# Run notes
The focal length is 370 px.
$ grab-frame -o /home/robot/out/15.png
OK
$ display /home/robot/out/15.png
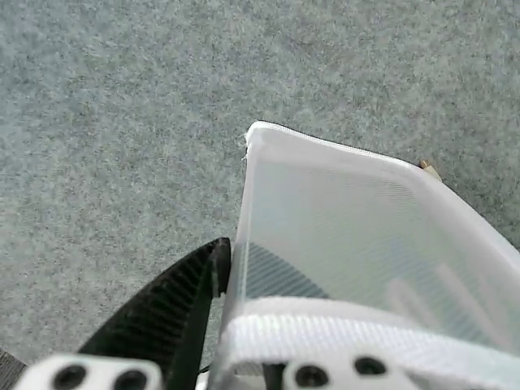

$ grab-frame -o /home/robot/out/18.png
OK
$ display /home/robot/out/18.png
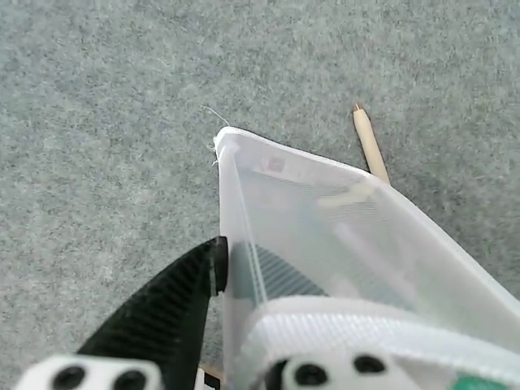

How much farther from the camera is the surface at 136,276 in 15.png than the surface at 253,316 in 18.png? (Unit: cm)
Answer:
17.1 cm
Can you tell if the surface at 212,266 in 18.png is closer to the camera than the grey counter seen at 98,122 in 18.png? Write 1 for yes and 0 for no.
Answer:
1
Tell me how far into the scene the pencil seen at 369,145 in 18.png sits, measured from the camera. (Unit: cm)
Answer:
~27.4 cm
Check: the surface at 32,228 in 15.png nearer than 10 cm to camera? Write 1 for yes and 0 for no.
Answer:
0
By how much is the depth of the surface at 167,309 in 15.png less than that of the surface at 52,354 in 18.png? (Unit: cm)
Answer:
17.5 cm
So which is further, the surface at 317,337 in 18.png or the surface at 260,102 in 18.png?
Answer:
The surface at 260,102 in 18.png
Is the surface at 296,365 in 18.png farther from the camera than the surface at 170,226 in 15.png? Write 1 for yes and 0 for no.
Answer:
0
